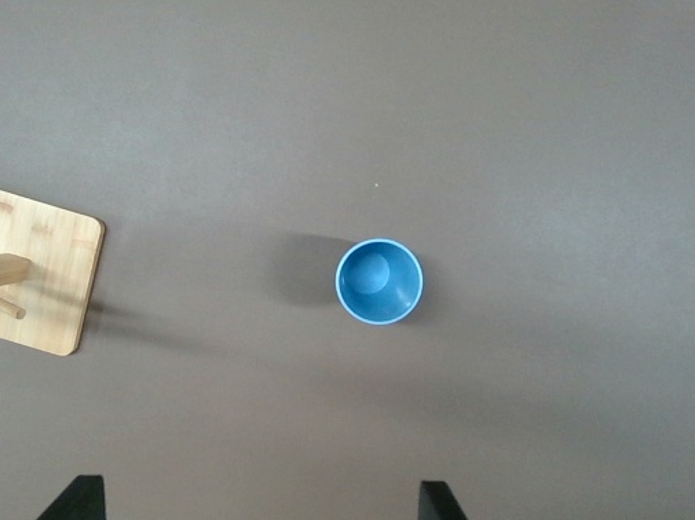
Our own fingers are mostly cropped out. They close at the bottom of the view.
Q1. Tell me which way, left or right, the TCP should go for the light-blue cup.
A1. Right

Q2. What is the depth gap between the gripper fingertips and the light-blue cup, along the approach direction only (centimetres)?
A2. 42.3 centimetres

